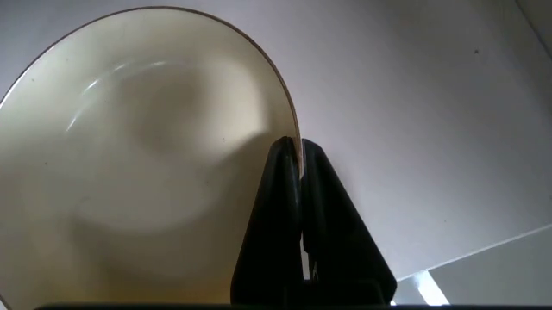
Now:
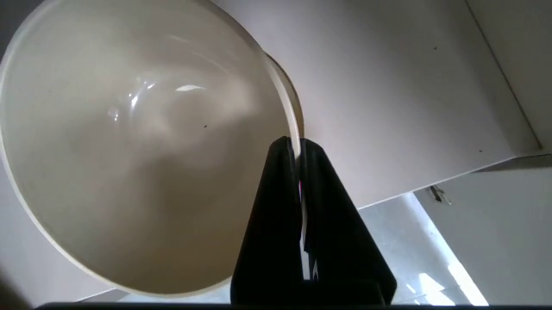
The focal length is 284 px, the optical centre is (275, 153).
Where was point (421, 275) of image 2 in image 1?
out of view
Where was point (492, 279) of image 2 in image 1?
out of view
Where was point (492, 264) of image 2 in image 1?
out of view
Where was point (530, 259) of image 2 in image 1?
out of view
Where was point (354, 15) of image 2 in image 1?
out of view
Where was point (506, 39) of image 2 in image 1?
out of view
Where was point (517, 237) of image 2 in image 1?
out of view
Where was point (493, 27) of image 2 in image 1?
out of view
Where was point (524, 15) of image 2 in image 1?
out of view
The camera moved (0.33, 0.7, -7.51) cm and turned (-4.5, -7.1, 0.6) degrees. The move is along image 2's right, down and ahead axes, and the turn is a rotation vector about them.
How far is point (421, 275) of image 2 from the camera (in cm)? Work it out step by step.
Match in image 1: out of view, so can't triangulate
Depth ≈ 58.4 cm
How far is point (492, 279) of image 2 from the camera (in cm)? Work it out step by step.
Match in image 1: out of view, so can't triangulate
Depth ≈ 37.1 cm
